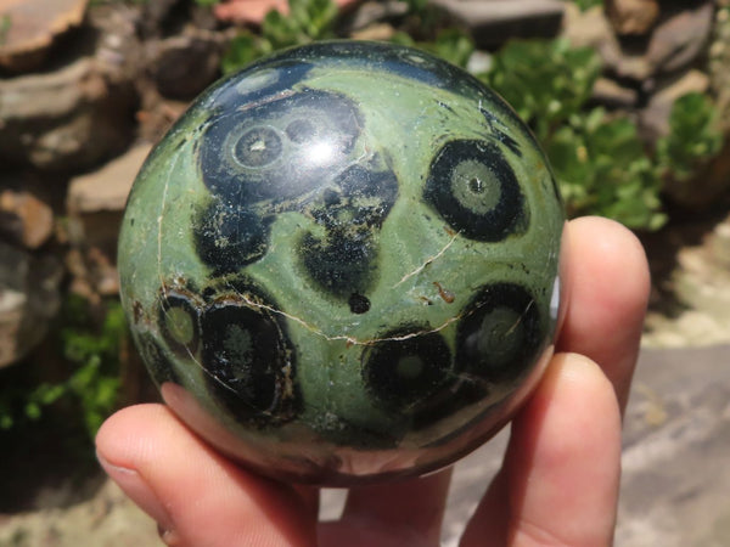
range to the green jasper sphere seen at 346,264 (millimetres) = 174
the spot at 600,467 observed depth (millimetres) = 200
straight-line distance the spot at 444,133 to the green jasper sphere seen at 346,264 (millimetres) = 25
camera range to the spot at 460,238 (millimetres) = 178
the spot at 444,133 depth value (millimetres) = 181
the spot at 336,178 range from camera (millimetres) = 176
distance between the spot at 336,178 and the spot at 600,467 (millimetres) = 66
